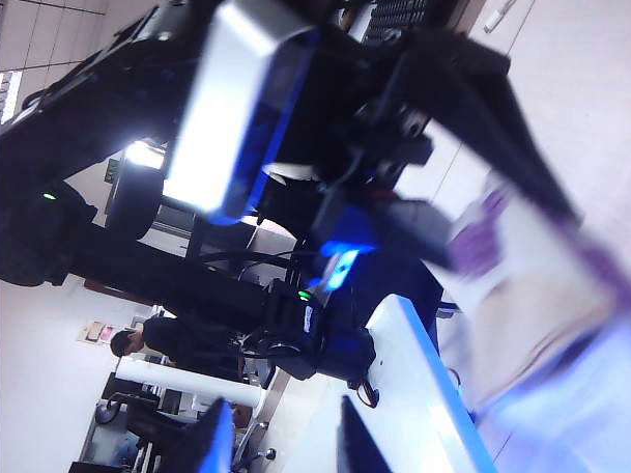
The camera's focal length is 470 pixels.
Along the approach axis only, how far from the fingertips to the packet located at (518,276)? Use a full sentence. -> The forward distance from the fingertips along the approach axis to the packet located at (518,276) is 4.7 centimetres.
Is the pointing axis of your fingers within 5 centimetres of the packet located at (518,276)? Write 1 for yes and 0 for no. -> 0
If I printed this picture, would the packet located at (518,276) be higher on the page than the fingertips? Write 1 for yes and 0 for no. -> 1.
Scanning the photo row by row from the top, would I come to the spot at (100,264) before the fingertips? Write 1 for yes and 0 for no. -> 1.
